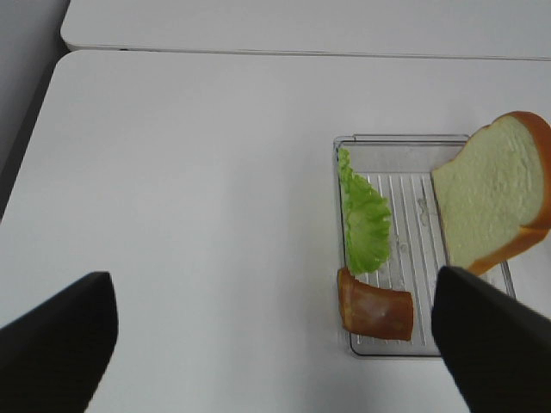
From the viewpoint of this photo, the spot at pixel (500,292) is 10 cm away.
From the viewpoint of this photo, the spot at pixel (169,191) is 43 cm away.
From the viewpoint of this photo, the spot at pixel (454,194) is 39 cm away.
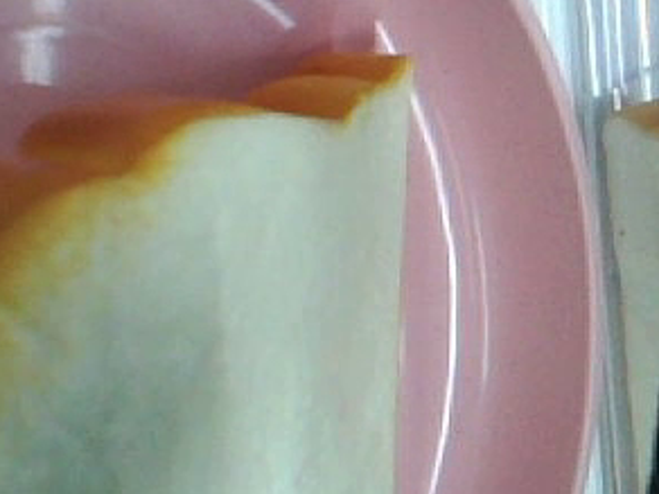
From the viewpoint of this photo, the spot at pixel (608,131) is 25 cm away.
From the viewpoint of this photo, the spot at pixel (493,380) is 22 cm away.
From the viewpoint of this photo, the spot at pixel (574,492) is 22 cm away.
